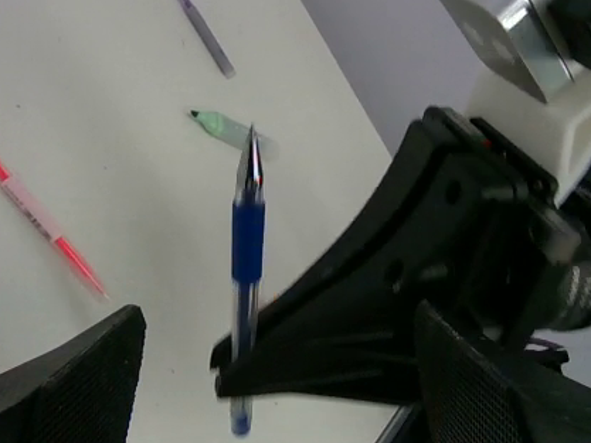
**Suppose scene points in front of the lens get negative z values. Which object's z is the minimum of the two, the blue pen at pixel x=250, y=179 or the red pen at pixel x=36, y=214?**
the red pen

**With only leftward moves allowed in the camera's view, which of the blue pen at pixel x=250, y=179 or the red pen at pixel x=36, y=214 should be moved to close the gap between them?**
the blue pen

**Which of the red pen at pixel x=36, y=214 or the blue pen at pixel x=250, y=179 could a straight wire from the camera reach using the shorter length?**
the blue pen

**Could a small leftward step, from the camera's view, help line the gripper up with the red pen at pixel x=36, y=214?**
yes

